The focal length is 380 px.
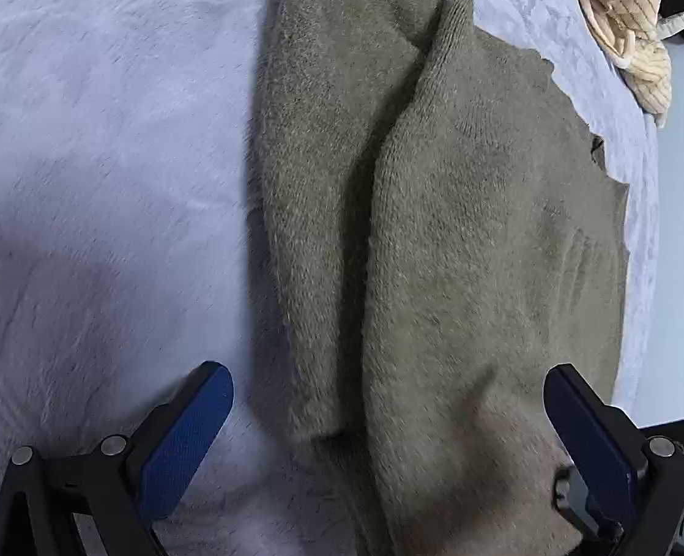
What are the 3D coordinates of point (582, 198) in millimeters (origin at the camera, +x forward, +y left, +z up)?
(253, -192, 63)

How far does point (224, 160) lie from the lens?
10.4 centimetres

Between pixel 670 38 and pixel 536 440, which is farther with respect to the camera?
pixel 670 38

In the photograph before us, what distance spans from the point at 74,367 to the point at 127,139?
6.2 cm

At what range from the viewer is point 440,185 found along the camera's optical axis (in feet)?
0.43

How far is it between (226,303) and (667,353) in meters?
1.59

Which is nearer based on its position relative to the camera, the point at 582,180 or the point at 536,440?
the point at 536,440

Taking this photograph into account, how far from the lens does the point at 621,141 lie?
37.3cm

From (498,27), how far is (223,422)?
255 millimetres

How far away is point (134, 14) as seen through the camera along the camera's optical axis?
0.08 m

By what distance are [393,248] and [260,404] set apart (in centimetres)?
6.6

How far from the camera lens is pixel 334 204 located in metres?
0.12

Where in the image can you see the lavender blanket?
[47, 115]

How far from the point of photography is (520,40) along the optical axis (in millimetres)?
200

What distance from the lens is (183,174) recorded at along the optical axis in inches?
3.82

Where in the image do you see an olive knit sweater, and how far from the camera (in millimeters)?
[445,237], 131 millimeters

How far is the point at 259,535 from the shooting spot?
11.5cm

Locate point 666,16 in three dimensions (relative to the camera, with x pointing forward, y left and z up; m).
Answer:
(0.847, -1.353, 1.119)

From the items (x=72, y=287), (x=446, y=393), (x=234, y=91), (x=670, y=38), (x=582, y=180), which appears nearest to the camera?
(x=72, y=287)
